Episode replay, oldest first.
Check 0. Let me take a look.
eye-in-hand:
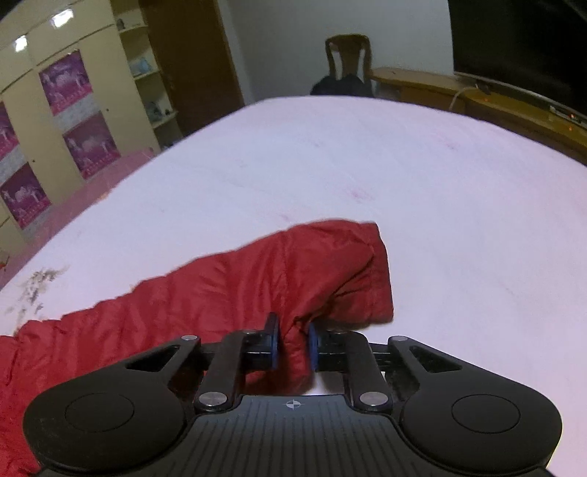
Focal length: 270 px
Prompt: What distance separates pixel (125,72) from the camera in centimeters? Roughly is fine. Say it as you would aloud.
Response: One hundred forty-nine centimetres

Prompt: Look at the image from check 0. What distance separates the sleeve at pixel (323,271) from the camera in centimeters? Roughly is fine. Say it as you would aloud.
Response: Fourteen centimetres

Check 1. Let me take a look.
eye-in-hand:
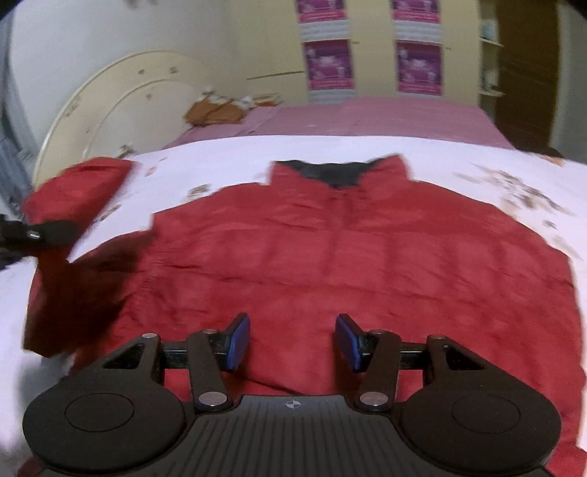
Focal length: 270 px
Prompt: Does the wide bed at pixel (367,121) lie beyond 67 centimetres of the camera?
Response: Yes

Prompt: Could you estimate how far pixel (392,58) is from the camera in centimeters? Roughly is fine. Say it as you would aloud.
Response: One hundred sixty-two centimetres

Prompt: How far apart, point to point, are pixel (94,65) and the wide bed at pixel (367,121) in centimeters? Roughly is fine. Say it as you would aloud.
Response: One hundred forty centimetres

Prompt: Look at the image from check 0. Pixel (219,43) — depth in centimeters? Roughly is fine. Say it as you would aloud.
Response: Two hundred twenty centimetres

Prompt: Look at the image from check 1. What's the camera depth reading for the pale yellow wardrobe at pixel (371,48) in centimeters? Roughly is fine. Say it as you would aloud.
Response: One hundred sixty-two centimetres

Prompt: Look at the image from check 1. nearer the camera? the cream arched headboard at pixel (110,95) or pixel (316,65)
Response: The cream arched headboard at pixel (110,95)

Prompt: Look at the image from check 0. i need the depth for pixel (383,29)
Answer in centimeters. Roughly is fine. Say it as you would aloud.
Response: One hundred twenty-three centimetres

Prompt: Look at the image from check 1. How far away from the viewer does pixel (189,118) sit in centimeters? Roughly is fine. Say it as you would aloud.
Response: One hundred forty-six centimetres

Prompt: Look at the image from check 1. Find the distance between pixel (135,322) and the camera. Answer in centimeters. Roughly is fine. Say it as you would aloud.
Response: Twenty-one centimetres

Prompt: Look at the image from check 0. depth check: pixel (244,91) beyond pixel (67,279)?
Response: Yes

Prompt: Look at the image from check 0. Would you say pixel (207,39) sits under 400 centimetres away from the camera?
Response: Yes

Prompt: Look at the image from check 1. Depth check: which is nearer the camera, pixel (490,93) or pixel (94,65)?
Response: Pixel (94,65)

